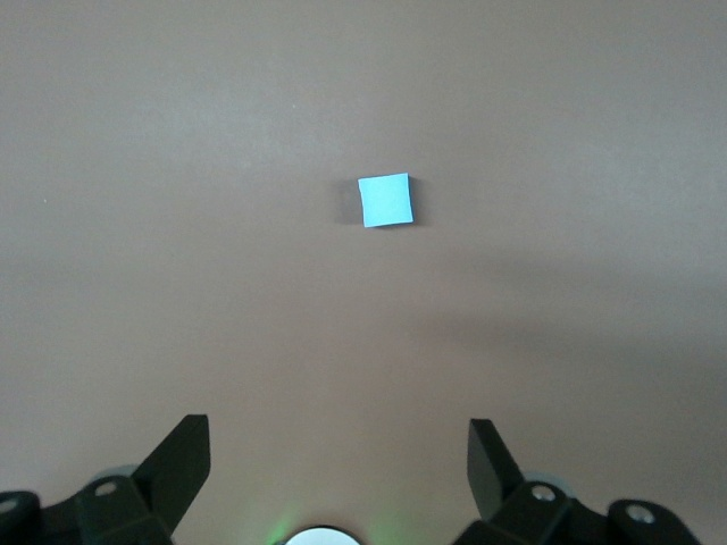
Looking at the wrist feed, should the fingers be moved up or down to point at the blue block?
up
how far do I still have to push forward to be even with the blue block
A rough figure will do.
39 centimeters
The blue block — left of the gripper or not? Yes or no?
no
